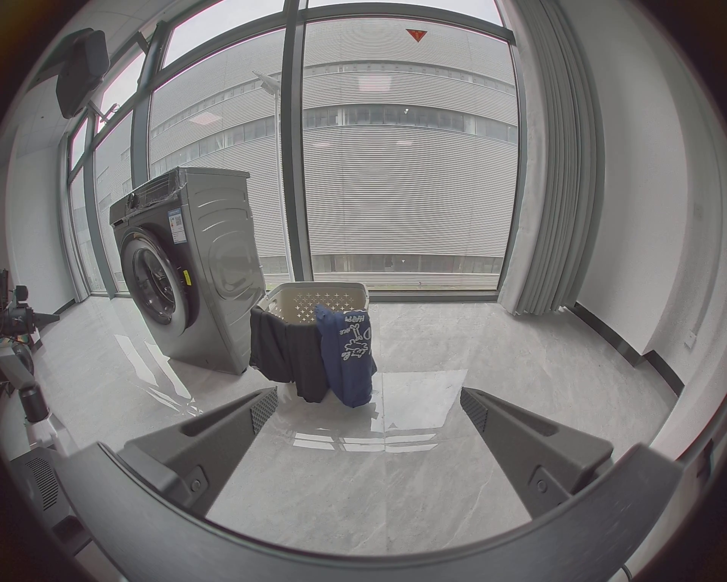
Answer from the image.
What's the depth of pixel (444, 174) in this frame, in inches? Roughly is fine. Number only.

42

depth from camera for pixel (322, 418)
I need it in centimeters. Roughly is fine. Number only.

61

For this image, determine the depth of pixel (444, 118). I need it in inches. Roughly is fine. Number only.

36

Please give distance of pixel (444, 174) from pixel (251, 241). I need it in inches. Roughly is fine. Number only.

46

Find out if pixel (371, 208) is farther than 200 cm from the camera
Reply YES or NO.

NO.

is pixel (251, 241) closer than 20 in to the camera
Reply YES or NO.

NO.

